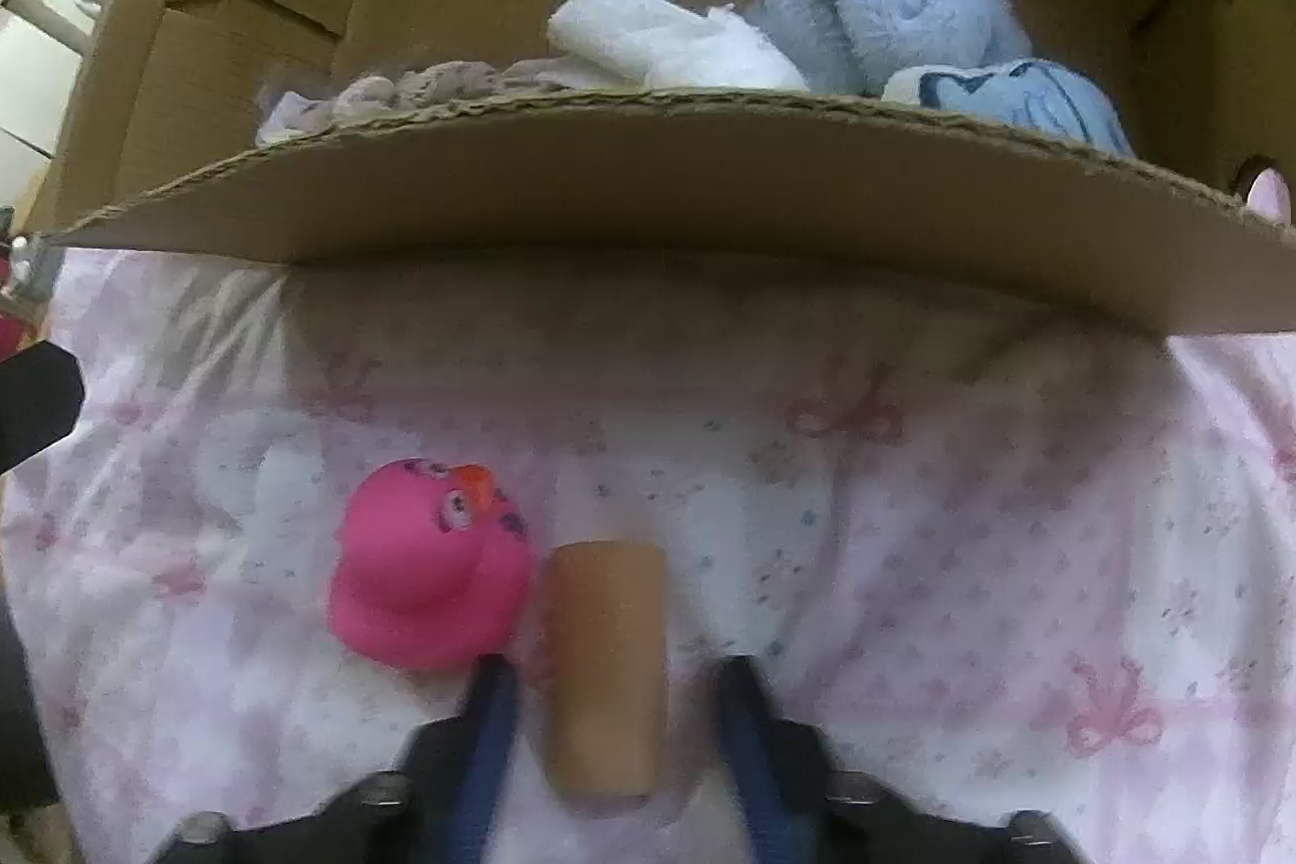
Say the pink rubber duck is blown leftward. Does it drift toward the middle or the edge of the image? The edge.
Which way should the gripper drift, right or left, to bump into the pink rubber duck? Left.
